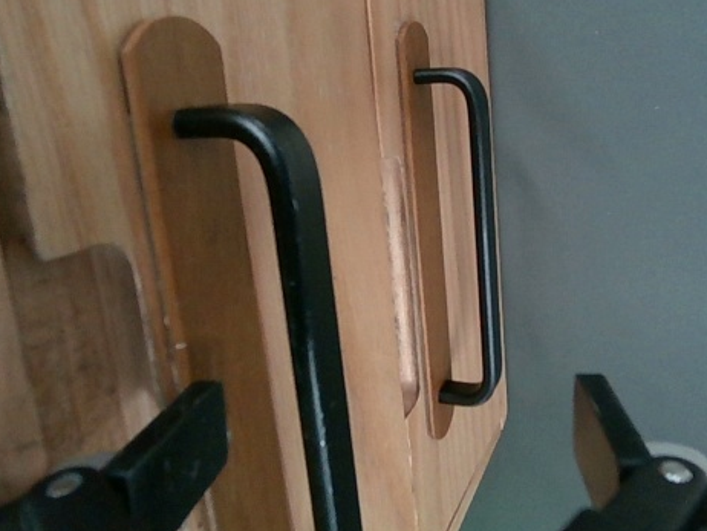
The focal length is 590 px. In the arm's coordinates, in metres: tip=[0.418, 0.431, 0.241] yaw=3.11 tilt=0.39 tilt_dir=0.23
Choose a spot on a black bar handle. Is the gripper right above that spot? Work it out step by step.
Black bar handle: pixel (456, 392)
Spot straight below the gripper: (564, 177)
Error right in the picture ≈ -0.029 m
Error up in the picture ≈ -0.086 m
Picture right, in the arm's axes = (cos(yaw), sin(yaw)) = (cos(3.11), sin(3.11)) = (-1.000, 0.032)
Picture up, in the arm's axes = (-sin(yaw), cos(yaw)) = (-0.032, -1.000)
Move = error right × picture right + error up × picture up = -0.029 × (-1.000, 0.032) + (-0.086) × (-0.032, -1.000) = (0.032, 0.085) m
New position = tip + move = (0.418, 0.431) + (0.032, 0.085) = (0.450, 0.516) m
Distance to move = √(0.032² + 0.085²) = 0.091 m
Lined up (within 0.02 m)? 0.091 ≥ 0.02, so no
